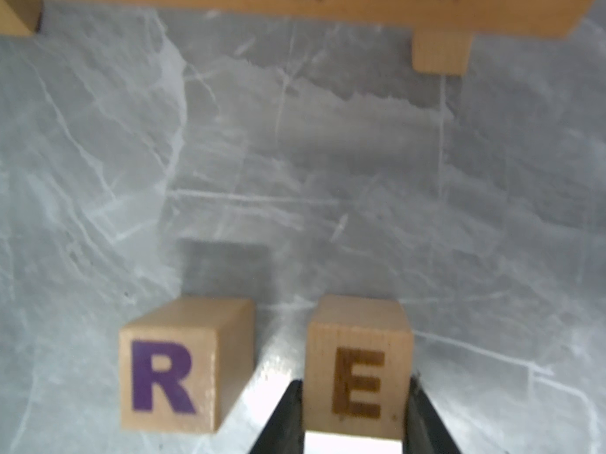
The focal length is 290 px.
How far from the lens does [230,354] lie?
96mm

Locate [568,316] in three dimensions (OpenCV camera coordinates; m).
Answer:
(0.099, 0.031, 0.097)

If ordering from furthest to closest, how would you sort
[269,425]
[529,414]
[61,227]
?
[61,227] > [529,414] > [269,425]

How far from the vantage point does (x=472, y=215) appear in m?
0.101

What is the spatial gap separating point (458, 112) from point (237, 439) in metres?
0.144

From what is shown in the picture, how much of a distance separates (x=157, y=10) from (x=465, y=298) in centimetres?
15.1

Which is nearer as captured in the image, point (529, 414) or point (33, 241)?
point (529, 414)

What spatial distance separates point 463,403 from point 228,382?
8.6cm

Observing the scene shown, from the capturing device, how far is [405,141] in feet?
0.341

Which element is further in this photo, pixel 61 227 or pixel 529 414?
pixel 61 227

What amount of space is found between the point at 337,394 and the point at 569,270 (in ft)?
0.306

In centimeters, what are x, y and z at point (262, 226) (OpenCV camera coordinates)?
(-1.4, 0.0, 11.4)

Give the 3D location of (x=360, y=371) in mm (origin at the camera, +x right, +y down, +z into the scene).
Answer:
(17, 38, 81)

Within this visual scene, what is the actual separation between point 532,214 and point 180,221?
0.131 metres

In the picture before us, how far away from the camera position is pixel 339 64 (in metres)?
0.107

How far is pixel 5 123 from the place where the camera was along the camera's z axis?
0.129m

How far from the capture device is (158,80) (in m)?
0.118

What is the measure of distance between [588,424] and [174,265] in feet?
0.548

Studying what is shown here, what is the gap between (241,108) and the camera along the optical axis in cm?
11.3

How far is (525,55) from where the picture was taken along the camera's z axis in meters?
0.096

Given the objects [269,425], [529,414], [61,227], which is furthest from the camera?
[61,227]

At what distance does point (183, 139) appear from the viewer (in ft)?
0.386

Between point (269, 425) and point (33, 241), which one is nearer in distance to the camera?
point (269, 425)
